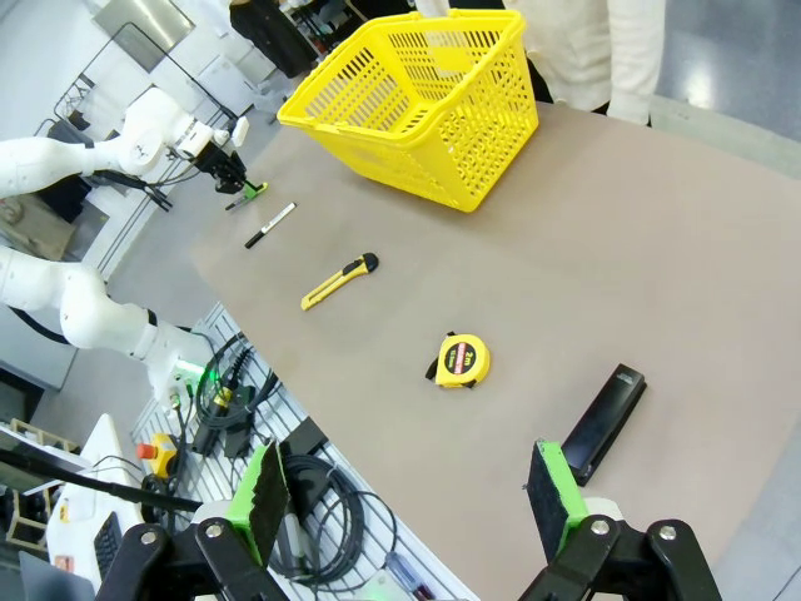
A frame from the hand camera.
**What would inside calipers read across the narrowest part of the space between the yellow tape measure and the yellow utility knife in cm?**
19 centimeters.

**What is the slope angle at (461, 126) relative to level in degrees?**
86°.

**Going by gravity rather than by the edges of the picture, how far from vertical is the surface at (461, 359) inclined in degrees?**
89°.

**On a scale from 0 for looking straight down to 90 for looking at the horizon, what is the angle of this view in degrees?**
42°.

